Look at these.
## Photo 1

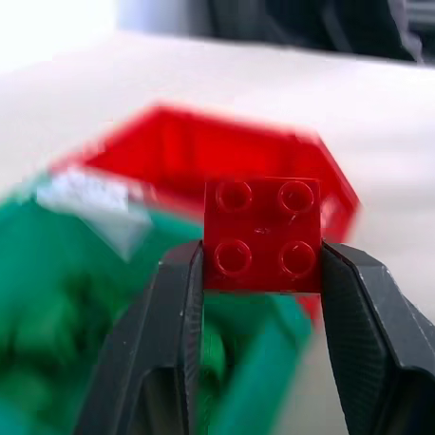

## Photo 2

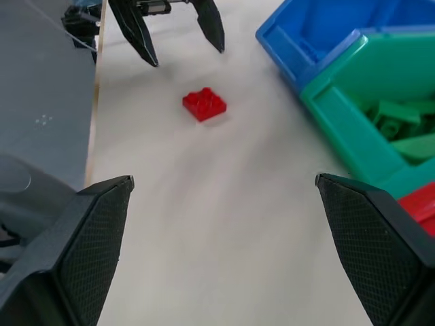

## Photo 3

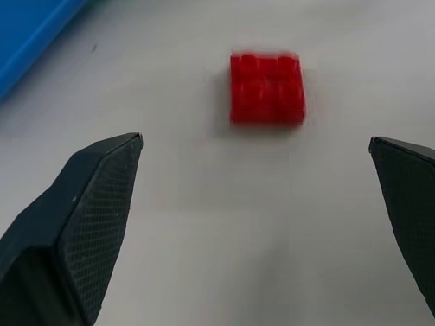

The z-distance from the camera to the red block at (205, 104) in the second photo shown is 25.8 cm.
